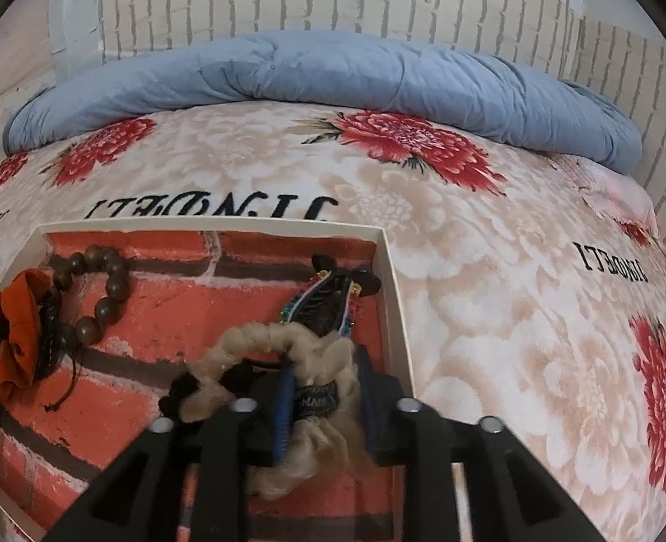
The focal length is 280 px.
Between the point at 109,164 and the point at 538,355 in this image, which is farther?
the point at 109,164

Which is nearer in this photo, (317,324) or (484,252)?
(317,324)

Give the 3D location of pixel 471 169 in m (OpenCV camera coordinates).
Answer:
(0.193, -0.142, 0.336)

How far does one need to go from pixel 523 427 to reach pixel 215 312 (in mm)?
209

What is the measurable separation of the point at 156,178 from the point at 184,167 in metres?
0.04

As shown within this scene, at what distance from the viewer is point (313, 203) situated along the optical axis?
245 millimetres

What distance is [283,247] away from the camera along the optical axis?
0.625 ft

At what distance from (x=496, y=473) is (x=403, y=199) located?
0.781 feet

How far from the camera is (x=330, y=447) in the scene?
79 mm

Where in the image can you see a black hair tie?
[241, 372]

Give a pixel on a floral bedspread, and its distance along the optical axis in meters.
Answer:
(480, 299), 0.181 meters

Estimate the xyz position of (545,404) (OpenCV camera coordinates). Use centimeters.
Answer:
(14.4, 8.8, 13.0)

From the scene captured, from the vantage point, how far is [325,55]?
1.347 ft

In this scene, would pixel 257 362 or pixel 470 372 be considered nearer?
pixel 257 362

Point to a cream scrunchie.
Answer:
(268, 345)

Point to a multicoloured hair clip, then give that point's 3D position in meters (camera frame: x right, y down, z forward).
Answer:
(327,304), at (-0.003, 0.018, 0.150)

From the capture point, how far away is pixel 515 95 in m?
0.40

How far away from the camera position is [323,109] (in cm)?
44.5

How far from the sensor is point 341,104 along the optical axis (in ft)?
1.50

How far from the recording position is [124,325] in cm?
14.4

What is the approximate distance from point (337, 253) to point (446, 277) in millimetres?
84
